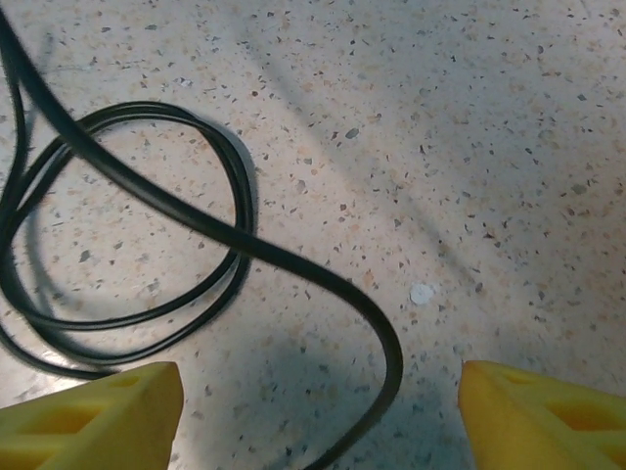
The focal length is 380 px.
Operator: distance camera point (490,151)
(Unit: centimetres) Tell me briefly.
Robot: Relative to the camera, point (490,151) sits at a depth of 14.2 centimetres.
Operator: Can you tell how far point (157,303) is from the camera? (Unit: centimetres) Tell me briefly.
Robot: Point (157,303) sits 12.8 centimetres from the camera.
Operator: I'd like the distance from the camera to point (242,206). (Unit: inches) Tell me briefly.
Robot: Point (242,206) sits 5.2 inches from the camera.
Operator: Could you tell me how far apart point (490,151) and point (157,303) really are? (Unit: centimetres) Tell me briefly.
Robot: Measured point to point, point (490,151) and point (157,303) are 13.1 centimetres apart.
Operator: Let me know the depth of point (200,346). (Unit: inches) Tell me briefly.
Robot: Looking through the camera, point (200,346) is about 4.9 inches away.
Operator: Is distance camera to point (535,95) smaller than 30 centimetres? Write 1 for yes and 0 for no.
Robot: 1
